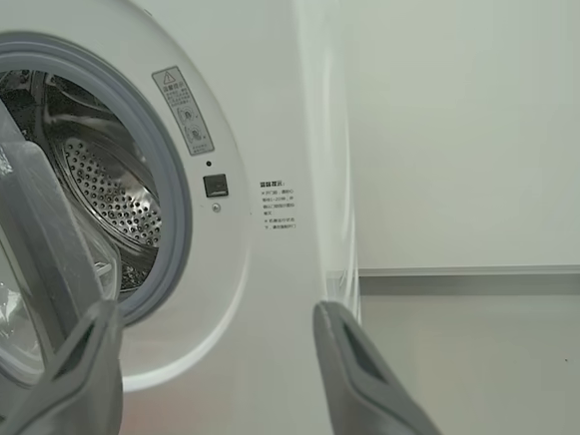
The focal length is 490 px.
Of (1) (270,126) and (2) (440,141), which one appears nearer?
(1) (270,126)

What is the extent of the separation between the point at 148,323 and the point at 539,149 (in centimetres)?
79.9

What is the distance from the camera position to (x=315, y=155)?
0.432m

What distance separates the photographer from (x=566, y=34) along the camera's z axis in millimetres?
924

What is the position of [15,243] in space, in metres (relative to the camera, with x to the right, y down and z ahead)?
(-0.136, 0.012, 0.225)

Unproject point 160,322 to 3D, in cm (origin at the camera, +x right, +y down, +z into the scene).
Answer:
(-14.4, 11.6, 52.3)

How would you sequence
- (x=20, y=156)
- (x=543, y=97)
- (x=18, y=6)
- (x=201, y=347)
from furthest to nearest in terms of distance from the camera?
1. (x=543, y=97)
2. (x=201, y=347)
3. (x=18, y=6)
4. (x=20, y=156)

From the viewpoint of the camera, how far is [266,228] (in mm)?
443

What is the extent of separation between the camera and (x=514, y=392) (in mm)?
820

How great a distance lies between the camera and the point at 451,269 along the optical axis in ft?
3.639

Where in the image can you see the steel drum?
(108, 182)

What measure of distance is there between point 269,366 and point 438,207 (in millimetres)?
665

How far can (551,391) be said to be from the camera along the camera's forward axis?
819 mm

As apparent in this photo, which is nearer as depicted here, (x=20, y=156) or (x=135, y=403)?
(x=20, y=156)

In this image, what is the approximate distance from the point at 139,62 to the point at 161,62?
0.064ft

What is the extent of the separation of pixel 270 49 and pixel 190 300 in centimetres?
25.8

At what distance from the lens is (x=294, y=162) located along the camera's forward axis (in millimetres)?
420

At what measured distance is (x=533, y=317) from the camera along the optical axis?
3.344 ft
